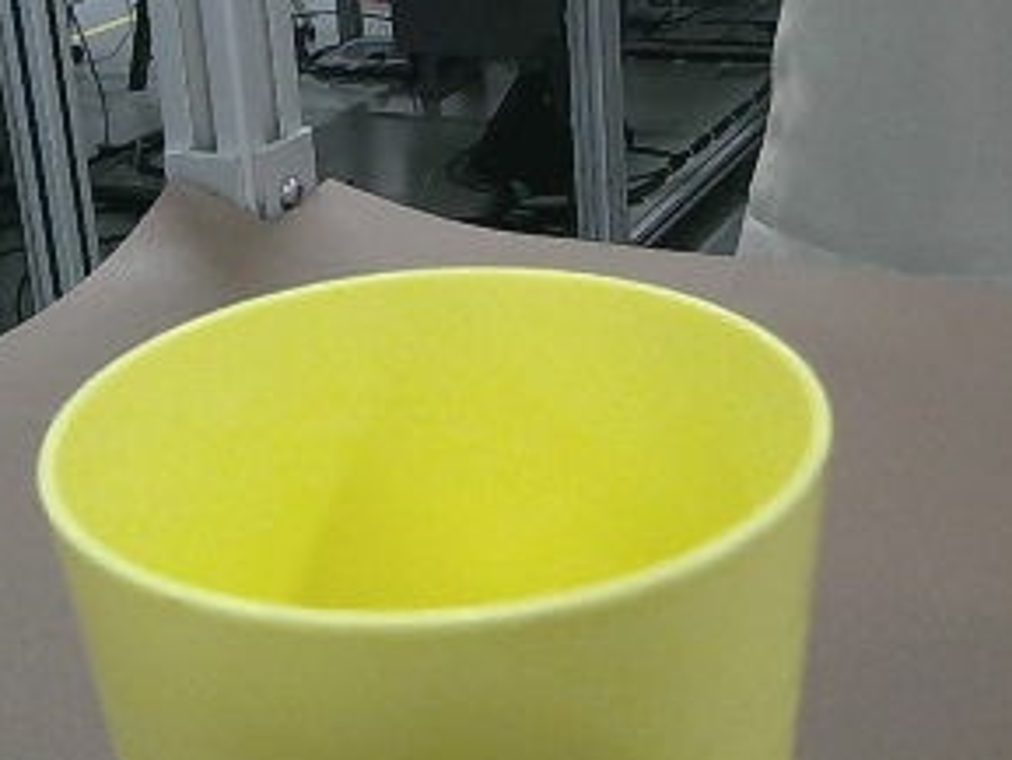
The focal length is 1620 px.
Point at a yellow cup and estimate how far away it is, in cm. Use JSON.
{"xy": [435, 551], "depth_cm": 20.9}
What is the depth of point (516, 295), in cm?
20.1
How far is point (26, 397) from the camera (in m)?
0.399
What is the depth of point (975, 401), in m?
0.357
